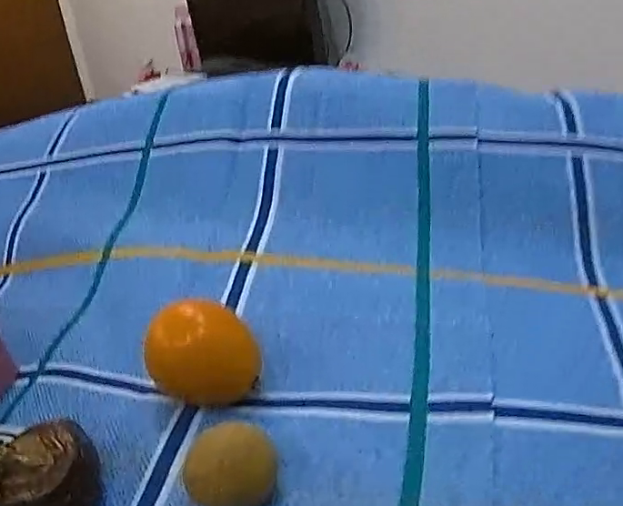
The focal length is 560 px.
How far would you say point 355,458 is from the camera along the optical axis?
0.512 ft

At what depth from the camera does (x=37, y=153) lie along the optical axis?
34.4cm

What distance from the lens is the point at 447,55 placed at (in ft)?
4.667

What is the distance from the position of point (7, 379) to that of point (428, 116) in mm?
233

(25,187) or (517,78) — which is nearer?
(25,187)

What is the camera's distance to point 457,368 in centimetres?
18.2

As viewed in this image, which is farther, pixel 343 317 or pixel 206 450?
pixel 343 317

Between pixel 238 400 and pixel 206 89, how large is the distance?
21.5 cm

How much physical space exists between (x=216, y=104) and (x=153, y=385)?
18.5cm

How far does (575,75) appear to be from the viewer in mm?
1146

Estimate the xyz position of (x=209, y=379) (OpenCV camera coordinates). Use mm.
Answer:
(-33, 40, 175)

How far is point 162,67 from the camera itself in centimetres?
288.2

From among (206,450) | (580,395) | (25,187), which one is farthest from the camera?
(25,187)

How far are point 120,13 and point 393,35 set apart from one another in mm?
2172

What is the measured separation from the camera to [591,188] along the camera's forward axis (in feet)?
0.790

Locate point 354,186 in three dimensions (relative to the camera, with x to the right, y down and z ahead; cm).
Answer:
(2.1, -3.3, 27.3)

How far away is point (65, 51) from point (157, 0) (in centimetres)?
168.4

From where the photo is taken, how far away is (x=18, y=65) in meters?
3.664

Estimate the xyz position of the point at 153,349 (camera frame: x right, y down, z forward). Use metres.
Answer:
(-0.053, 0.031, 0.181)

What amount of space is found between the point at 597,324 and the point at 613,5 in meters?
1.118

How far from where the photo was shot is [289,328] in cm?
21.1

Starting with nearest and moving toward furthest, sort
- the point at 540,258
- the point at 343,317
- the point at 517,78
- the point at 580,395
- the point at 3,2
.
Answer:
the point at 580,395, the point at 343,317, the point at 540,258, the point at 517,78, the point at 3,2

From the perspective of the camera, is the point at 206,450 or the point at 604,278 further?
the point at 604,278
